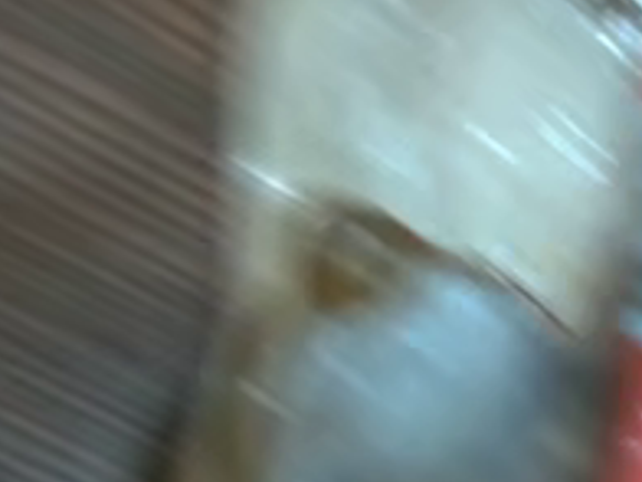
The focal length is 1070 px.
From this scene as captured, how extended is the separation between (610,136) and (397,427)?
0.204 feet

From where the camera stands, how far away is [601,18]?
0.155m

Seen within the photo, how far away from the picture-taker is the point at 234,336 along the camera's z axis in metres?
0.191

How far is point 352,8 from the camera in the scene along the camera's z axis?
0.167 m

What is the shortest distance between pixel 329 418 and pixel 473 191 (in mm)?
47

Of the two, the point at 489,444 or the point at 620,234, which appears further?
the point at 489,444

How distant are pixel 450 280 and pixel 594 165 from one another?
3.1 cm

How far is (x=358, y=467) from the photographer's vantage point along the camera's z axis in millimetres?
185

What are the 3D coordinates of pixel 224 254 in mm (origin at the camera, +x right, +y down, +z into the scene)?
(-16, 2, 188)

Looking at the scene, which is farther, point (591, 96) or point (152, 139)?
point (152, 139)

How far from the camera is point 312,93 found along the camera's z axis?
173 mm

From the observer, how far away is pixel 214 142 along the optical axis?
0.606 feet

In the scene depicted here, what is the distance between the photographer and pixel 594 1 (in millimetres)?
155

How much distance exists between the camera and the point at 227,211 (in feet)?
0.613

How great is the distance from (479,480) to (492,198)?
0.168ft

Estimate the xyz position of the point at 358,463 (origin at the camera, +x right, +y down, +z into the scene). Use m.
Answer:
(0.007, 0.039, 0.185)

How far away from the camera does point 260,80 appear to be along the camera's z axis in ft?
0.579

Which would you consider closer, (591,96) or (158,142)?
(591,96)

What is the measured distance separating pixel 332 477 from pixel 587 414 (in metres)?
0.046

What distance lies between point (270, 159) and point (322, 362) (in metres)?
0.035

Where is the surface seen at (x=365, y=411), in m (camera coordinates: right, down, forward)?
(0.008, 0.030, 0.184)
